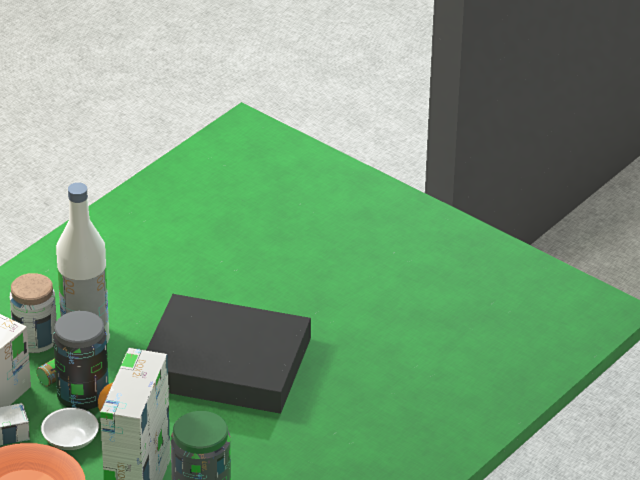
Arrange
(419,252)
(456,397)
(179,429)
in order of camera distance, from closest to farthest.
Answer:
(179,429), (456,397), (419,252)

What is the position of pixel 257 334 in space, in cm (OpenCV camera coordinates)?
(-9.9, 14.9, 420.3)

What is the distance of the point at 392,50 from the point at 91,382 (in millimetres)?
2164

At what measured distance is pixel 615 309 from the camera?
14.221 ft

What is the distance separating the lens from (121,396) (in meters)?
3.834

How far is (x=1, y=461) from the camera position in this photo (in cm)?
401.4

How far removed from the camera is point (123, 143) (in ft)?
18.998

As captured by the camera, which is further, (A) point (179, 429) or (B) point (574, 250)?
(B) point (574, 250)

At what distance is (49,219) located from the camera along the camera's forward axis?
557.7 centimetres

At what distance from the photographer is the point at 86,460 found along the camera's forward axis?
13.247 ft

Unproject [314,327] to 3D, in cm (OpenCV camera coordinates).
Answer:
(-0.9, 14.1, 428.9)

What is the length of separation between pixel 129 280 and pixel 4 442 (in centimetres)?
43.3

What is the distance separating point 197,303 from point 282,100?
1719mm

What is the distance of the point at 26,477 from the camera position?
400.1cm

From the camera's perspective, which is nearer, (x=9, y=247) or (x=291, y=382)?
(x=291, y=382)

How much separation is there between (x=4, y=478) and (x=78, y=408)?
0.599 ft

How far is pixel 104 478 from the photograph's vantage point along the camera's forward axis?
153.09 inches

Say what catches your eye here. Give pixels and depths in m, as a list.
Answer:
- bottle [82, 261]: 4.116 m
- bowl [70, 428]: 4.087 m
